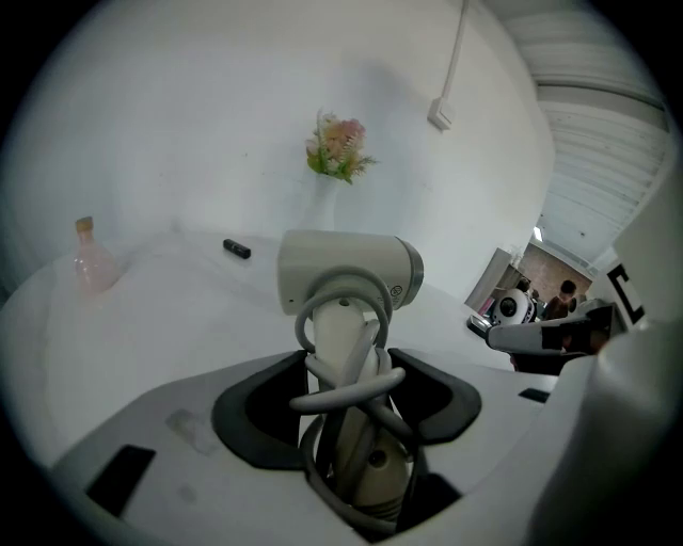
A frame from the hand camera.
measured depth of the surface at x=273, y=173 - 35.7 cm
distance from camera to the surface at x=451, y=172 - 51.5 cm
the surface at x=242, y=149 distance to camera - 30.1 cm
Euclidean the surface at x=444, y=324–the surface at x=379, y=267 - 32.1 cm
